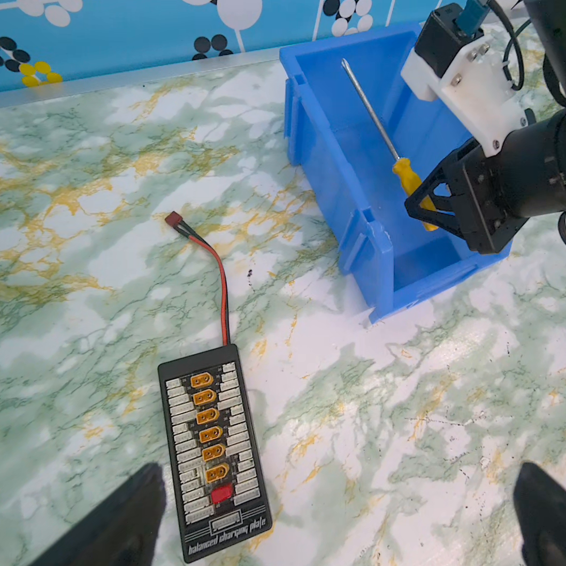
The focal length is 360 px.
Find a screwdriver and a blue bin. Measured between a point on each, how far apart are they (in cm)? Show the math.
Screwdriver: at (402, 166), depth ≈ 32.2 cm
Blue bin: at (406, 264), depth ≈ 40.3 cm
Offset in the image plane ≈ 8.1 cm
Depth offset = 40.3 - 32.2 = 8.1 cm
Straight-line distance = √(offset in the image plane² + depth offset²) = √(8.1² + 8.1²) = 11.5 cm
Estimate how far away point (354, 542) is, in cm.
31.1
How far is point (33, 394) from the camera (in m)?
0.30
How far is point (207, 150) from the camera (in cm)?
40.6
